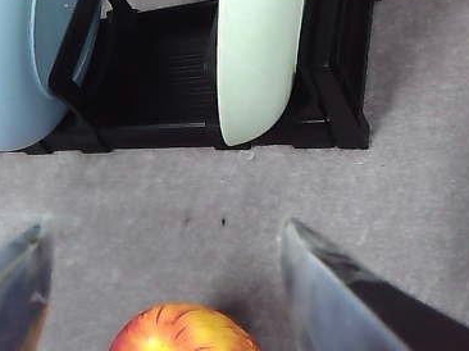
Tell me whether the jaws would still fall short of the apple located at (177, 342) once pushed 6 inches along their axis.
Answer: No.
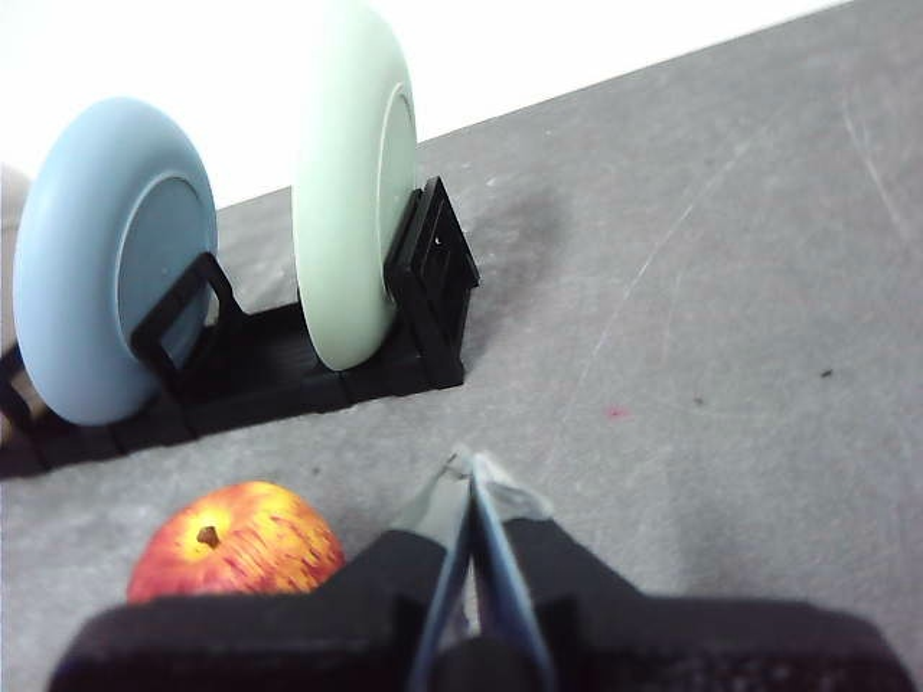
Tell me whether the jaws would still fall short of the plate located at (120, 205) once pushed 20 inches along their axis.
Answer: No.
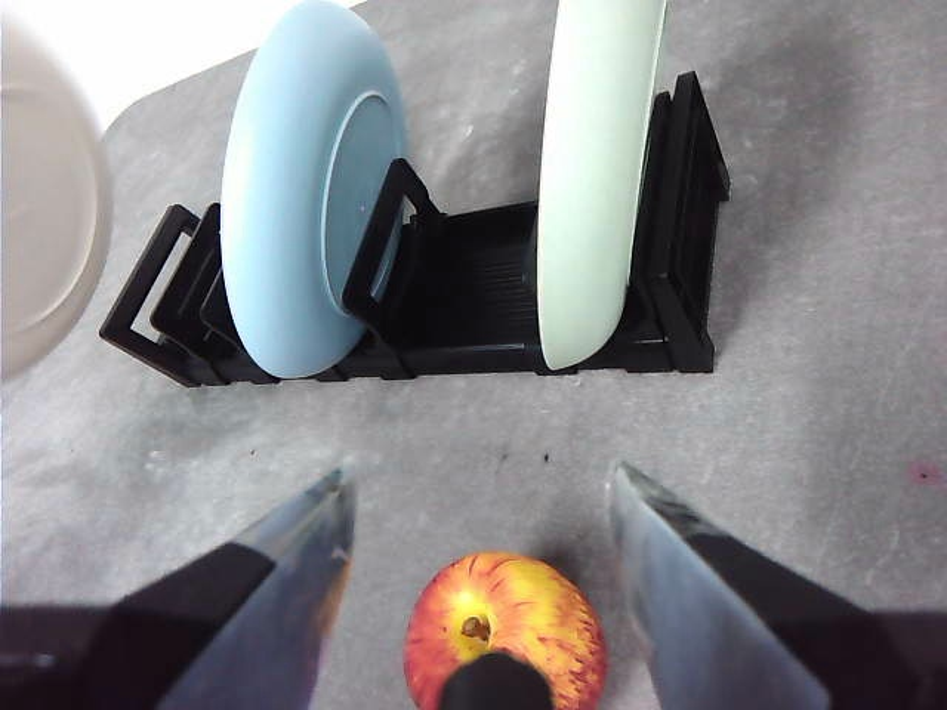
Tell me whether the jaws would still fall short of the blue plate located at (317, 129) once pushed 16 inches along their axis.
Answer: No.
